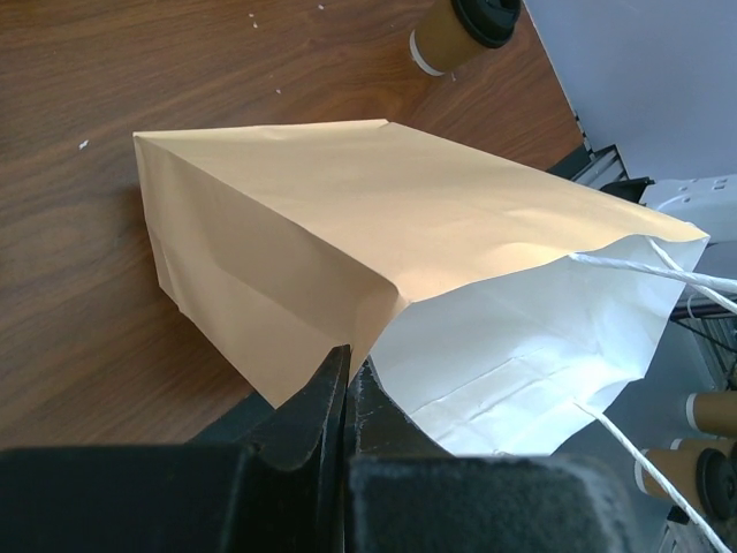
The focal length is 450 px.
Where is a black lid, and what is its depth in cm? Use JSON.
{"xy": [715, 469], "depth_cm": 59.3}
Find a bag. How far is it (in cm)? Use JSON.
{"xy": [397, 242], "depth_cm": 14.2}
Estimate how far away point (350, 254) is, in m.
0.133
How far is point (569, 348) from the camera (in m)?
0.271
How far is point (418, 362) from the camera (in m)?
0.245
